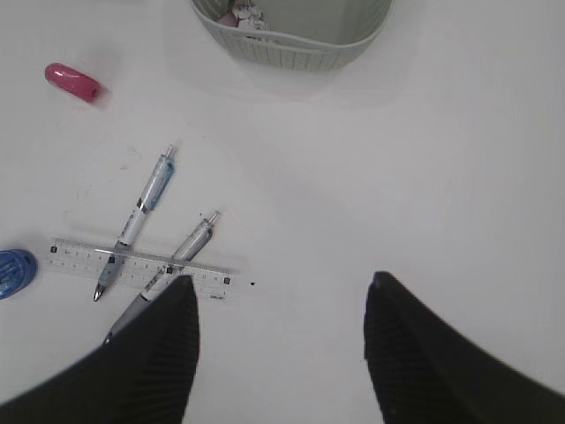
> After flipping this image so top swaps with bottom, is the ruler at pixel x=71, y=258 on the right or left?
left
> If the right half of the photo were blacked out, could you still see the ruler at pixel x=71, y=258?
yes
